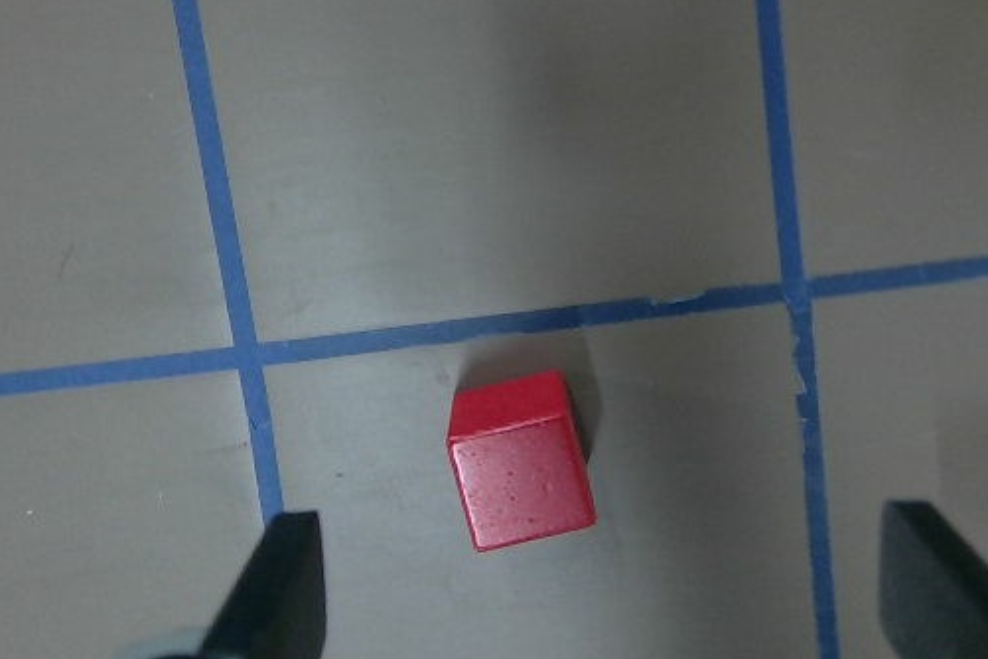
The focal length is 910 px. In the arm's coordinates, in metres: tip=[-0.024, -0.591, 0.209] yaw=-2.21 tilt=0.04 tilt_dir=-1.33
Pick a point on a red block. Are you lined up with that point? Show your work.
Red block: at (515, 456)
Going straight down, the gripper lands at: (543, 286)
Offset right in the image ≈ -0.013 m
Offset up in the image ≈ -0.057 m
Image right, in the arm's axes = (cos(yaw), sin(yaw)) = (cos(-2.21), sin(-2.21)) = (-0.597, -0.803)
Image up, in the arm's axes = (-sin(yaw), cos(yaw)) = (0.803, -0.597)
Move = offset right × image right + offset up × image up = -0.013 × (-0.597, -0.803) + (-0.057) × (0.803, -0.597) = (-0.038, 0.044) m
New position = tip + move = (-0.024, -0.591) + (-0.038, 0.044) = (-0.062, -0.547) m
Distance to move = √((-0.038)² + 0.044²) = 0.058 m
Lined up (within 0.02 m)? 0.058 ≥ 0.02, so no
